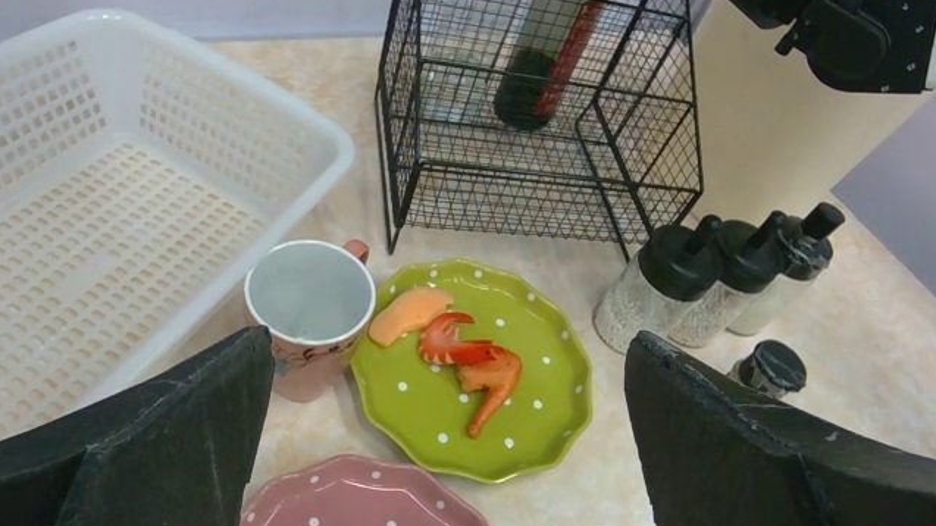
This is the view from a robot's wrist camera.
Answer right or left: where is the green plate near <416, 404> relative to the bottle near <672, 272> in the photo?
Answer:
Left
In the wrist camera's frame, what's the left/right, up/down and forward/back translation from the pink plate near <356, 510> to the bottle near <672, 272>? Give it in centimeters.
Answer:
Right: 23.3 cm, up: 15.4 cm, forward: 7.4 cm
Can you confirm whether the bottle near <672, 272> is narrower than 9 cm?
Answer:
Yes
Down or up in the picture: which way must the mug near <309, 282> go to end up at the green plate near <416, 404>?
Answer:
Down
